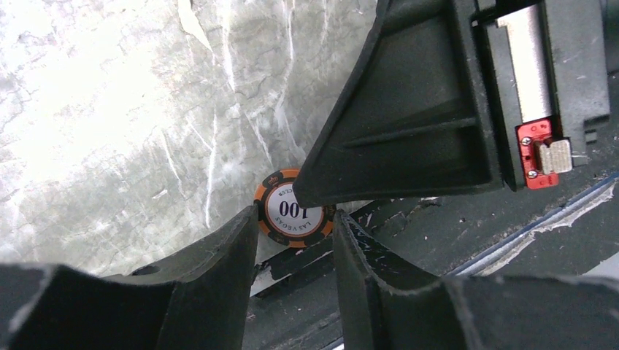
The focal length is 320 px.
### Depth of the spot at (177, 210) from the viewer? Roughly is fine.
~15 cm

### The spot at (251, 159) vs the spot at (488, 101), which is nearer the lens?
the spot at (488, 101)

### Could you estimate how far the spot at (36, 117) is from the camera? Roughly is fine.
~13 cm

